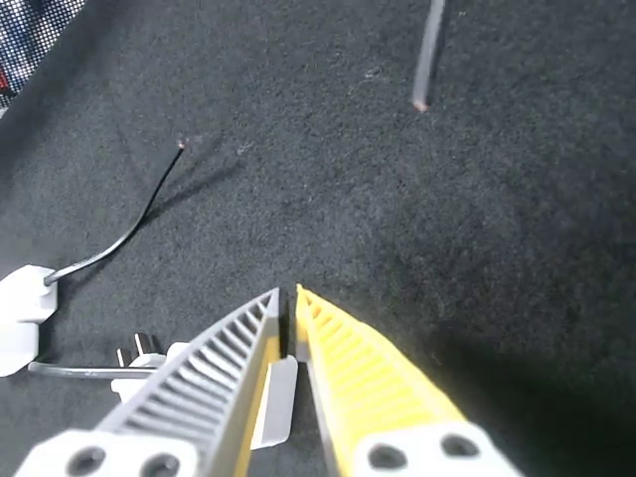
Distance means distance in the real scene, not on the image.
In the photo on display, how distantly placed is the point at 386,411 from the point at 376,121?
11.5 cm

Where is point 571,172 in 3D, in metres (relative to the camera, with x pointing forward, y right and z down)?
(0.131, 0.076, -0.017)

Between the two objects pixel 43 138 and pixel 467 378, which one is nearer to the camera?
pixel 467 378

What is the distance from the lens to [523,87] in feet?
0.474

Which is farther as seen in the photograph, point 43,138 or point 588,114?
point 43,138

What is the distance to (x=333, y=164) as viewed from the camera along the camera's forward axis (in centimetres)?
17.8

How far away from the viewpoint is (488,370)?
130 mm

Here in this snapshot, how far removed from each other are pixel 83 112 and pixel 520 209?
0.280 meters

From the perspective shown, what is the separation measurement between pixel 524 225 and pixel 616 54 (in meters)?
0.057

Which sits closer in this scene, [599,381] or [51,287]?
[599,381]

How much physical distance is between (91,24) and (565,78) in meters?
0.319

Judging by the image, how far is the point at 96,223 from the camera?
0.262 meters

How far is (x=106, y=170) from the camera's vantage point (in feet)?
0.884

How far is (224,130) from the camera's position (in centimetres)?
22.0

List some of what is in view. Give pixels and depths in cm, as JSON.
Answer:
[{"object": "white two-prong plug", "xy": [142, 352], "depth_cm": 20.3}, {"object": "white outlet socket", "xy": [21, 318], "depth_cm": 25.2}]

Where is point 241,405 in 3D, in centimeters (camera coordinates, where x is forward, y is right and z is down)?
(9.2, -1.3, 3.5)

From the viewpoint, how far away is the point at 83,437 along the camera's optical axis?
2.97 inches

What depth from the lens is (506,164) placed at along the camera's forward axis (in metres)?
0.142
